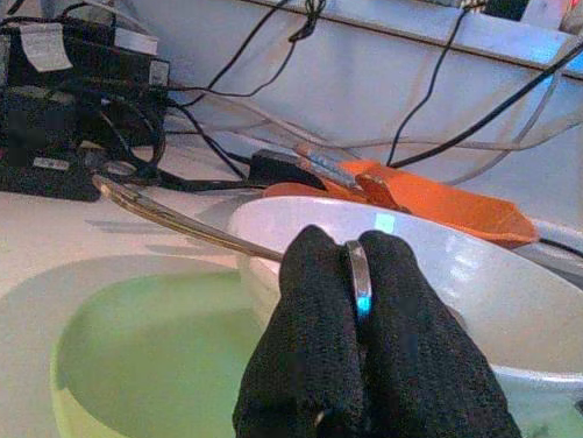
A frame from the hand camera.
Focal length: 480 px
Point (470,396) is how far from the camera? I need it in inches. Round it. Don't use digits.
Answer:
two inches
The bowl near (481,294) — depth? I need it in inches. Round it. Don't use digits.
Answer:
ten inches
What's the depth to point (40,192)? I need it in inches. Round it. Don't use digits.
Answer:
fifteen inches
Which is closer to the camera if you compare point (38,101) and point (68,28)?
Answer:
point (38,101)
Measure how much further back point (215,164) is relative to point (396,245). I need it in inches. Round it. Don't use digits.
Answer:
nineteen inches
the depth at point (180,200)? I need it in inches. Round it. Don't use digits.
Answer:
seventeen inches
